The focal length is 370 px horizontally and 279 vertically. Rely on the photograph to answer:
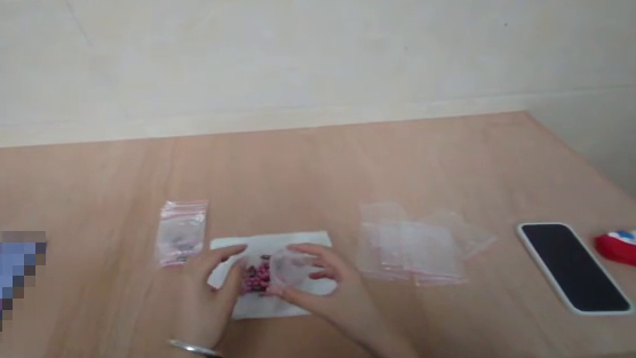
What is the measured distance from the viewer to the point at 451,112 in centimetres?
81.1

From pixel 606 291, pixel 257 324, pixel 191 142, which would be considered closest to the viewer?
pixel 257 324

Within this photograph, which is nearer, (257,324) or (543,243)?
(257,324)

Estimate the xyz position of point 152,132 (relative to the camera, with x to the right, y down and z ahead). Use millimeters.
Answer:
(-326, -119, 692)

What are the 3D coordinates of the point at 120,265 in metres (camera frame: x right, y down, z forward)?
(-0.273, 0.156, 0.517)

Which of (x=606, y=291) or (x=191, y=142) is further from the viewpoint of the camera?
(x=191, y=142)

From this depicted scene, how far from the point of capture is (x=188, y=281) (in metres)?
0.365

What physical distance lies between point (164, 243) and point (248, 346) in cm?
20.4

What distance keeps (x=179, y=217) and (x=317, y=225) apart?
0.686 ft

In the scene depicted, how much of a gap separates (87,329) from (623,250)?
0.695 m

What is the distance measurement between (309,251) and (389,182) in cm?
28.5

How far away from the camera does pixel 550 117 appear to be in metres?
0.841

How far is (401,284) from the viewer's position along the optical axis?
0.525m

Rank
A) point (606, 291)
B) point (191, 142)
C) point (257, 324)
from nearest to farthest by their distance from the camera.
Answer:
point (257, 324), point (606, 291), point (191, 142)

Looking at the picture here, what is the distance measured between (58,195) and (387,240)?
0.536m

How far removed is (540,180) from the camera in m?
0.691

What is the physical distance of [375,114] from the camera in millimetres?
774

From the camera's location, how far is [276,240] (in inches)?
21.96

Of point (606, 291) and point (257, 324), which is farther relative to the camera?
point (606, 291)

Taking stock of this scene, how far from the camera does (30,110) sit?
1.941ft

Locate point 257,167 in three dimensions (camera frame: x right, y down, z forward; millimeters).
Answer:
(-111, -30, 675)

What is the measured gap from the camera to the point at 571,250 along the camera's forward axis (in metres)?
0.574

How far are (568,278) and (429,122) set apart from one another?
0.425 metres
